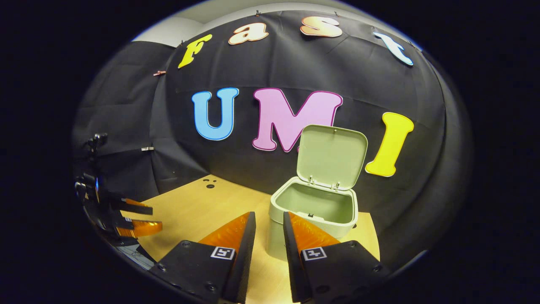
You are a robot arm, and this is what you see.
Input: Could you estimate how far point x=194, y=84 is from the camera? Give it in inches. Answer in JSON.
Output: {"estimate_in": 22.1}
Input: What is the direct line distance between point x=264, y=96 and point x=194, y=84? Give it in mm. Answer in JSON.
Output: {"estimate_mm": 445}
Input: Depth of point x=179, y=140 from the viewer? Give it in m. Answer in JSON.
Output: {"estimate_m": 0.776}
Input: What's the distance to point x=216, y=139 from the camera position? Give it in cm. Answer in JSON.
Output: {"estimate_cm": 66.8}
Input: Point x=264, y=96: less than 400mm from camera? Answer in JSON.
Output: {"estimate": false}
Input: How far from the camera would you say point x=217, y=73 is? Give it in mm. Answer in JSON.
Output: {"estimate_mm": 521}
